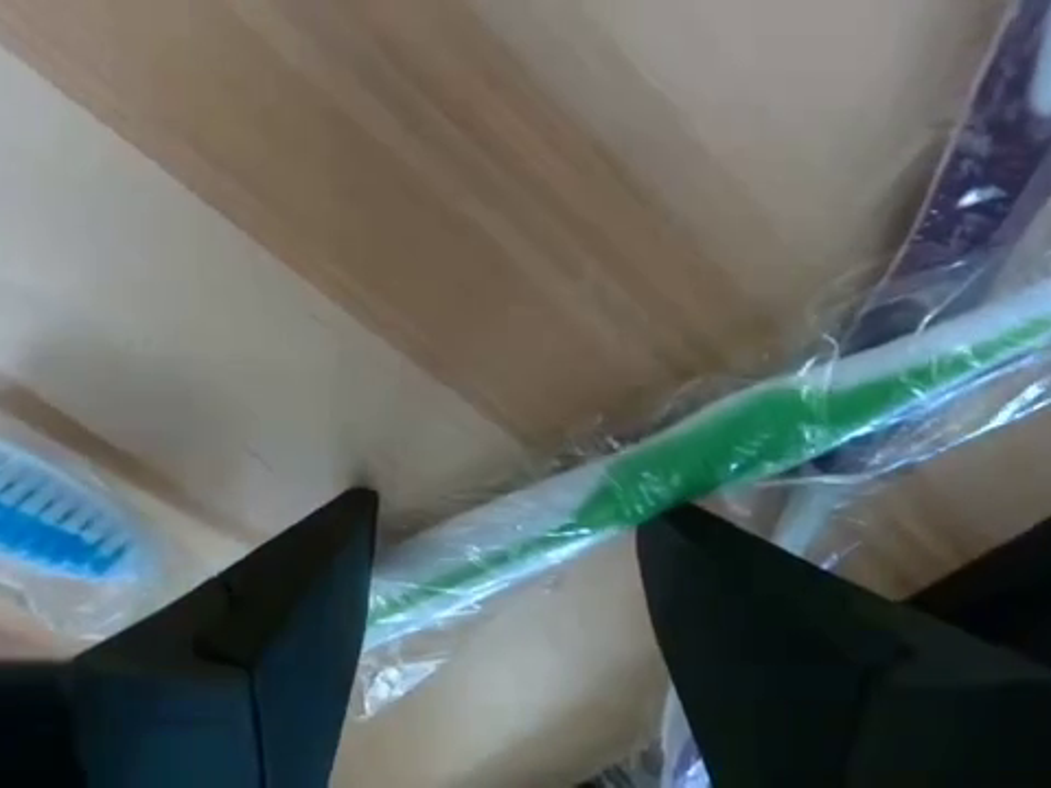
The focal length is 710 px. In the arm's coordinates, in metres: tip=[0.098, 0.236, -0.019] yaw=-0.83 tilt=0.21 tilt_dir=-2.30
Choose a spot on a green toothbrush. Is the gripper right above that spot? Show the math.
Green toothbrush: pixel (725, 447)
Where the gripper would land: (506, 518)
Error right in the image: about 0.027 m
Error up in the image: about 0.019 m
Image right, in the arm's axes = (cos(yaw), sin(yaw)) = (cos(-0.83), sin(-0.83)) = (0.675, -0.738)
Image up, in the arm's axes = (-sin(yaw), cos(yaw)) = (0.738, 0.675)
Move = error right * image right + error up * image up = 0.027 * (0.675, -0.738) + 0.019 * (0.738, 0.675) = (0.032, -0.007) m
Target = tip + move = (0.098, 0.236) + (0.032, -0.007) = (0.130, 0.229) m
Distance to move = sqrt(0.032^2 + (-0.007)^2) = 0.033 m
Lined up (within 0.02 m)? 0.033 >= 0.02, so no
